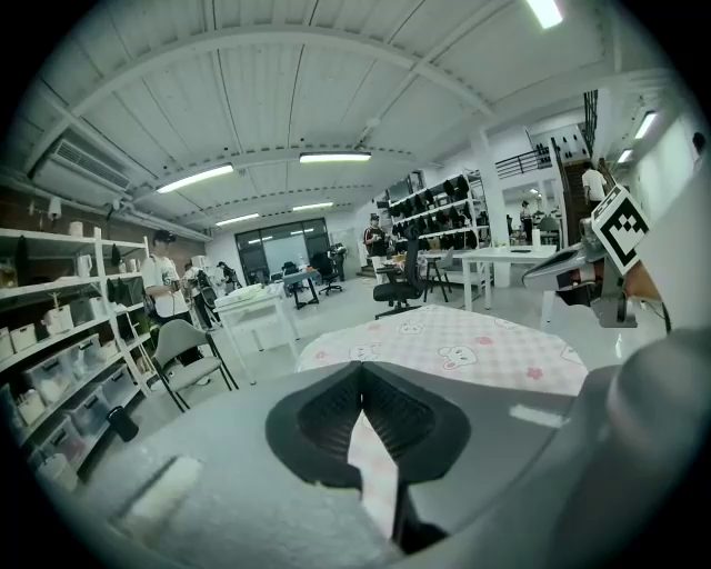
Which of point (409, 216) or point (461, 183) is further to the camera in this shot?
point (409, 216)

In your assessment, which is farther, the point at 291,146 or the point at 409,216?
the point at 409,216

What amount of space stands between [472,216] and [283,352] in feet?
9.95

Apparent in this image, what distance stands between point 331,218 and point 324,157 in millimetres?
2755

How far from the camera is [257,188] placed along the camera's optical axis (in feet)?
9.57

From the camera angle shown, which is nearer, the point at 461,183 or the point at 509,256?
the point at 509,256

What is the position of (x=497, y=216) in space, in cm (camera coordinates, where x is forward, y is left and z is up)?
(207.6, -213.6, 102.5)

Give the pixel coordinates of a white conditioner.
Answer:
(83, 172)

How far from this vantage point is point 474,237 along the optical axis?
2054 mm

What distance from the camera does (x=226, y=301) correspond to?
1.13 metres

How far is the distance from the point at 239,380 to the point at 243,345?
2.820 feet

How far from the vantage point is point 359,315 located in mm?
2468

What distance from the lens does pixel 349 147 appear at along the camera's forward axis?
2314 millimetres

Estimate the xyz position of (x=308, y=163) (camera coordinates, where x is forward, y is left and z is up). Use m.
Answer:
(2.561, 0.901, 2.103)

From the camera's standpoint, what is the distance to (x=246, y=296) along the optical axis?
1199 mm

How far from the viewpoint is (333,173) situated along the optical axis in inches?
123.66

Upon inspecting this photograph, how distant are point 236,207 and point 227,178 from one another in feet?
4.12

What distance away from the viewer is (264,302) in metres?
1.25
